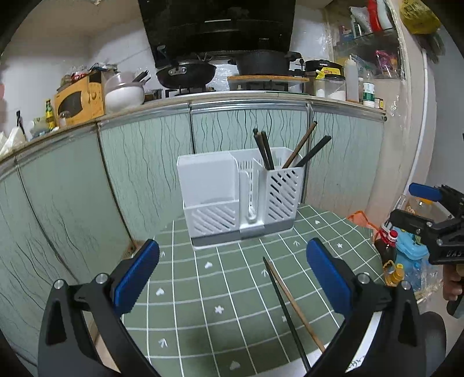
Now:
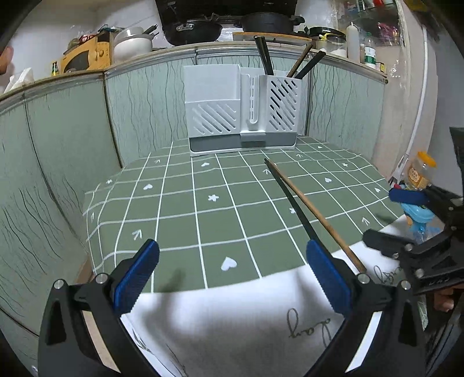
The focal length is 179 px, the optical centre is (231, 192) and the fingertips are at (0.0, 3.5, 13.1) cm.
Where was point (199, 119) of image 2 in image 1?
[199, 222]
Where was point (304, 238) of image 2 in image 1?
[291, 343]
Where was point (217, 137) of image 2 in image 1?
[217, 235]
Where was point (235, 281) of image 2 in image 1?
[239, 376]
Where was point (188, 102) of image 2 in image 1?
[186, 207]
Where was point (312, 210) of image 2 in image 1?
[300, 317]
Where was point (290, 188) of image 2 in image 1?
[284, 295]
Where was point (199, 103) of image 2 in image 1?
[197, 208]
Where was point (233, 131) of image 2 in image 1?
[232, 228]
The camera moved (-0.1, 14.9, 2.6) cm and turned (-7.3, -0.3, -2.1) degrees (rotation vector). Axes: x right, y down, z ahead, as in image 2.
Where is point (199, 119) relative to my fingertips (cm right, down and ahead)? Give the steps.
Same point in image 1: (199, 222)
Lens distortion: too large to triangulate
Estimated depth ≈ 31.3 cm
Right of the camera ≈ -6.2 cm
Down from the camera ≈ -13.7 cm
Offset = (right, down, depth) - fingertips = (-6.2, -13.7, 31.3) - (0.0, 3.5, 13.1) = (-6.2, -17.2, 18.2) cm
Between the fingers? no
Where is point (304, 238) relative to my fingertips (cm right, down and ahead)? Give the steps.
Same point in image 1: (291, 343)
Lens distortion: too large to triangulate
Estimated depth ≈ 18.1 cm
Right of the camera ≈ 8.1 cm
Down from the camera ≈ 5.1 cm
Offset = (right, down, depth) - fingertips = (8.1, 5.1, 18.1) - (0.0, 3.5, 13.1) = (8.1, 1.6, 5.0) cm
Between the fingers? no
